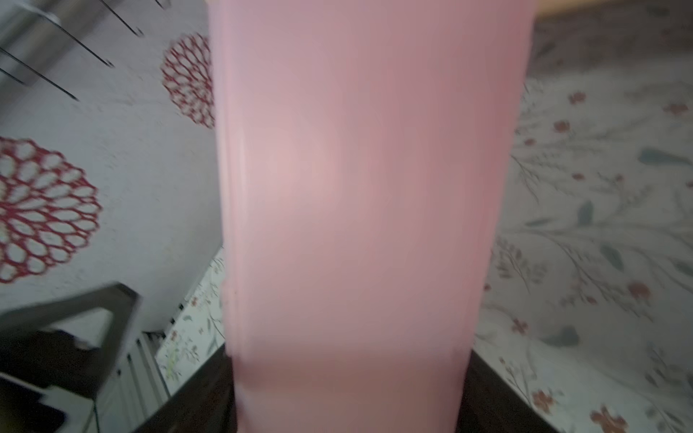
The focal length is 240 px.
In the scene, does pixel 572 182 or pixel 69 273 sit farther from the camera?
pixel 69 273

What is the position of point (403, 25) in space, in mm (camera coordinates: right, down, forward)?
(13, -37, 52)

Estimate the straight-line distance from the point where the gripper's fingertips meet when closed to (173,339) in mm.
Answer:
513

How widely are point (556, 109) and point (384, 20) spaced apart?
34.6 centimetres

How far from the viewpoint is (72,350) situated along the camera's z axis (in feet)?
0.487

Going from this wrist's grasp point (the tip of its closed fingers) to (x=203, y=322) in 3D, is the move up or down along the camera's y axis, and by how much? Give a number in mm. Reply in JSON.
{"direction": "down", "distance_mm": 134}

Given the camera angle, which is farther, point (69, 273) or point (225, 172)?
point (69, 273)

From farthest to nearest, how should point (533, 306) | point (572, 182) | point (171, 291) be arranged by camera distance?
point (171, 291), point (572, 182), point (533, 306)

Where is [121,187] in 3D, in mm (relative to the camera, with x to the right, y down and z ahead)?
(-415, -42, 452)

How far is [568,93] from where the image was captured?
287 mm

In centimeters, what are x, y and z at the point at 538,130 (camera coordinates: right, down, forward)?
(23.1, -9.0, 28.6)

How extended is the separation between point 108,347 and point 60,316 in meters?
0.032

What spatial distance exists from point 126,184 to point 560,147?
26.61 inches

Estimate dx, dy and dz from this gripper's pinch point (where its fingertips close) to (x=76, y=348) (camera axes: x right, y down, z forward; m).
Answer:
(-0.167, 0.029, 0.056)

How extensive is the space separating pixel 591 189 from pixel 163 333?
2.488 feet

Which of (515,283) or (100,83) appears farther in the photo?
(100,83)

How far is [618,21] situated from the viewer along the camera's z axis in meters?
0.295

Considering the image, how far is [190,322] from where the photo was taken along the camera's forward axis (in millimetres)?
452

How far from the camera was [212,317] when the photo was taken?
430 millimetres

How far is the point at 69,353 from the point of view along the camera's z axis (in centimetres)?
14.7

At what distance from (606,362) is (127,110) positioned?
69.7 centimetres

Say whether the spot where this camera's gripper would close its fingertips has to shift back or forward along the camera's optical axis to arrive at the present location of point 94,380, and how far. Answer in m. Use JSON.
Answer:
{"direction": "forward", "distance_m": 0.056}

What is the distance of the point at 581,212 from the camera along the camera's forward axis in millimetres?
230

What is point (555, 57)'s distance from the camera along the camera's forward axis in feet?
1.039

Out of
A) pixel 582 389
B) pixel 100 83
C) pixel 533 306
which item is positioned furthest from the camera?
pixel 100 83

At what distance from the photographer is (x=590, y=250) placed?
0.704 ft

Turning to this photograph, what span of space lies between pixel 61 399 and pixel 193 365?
0.968ft
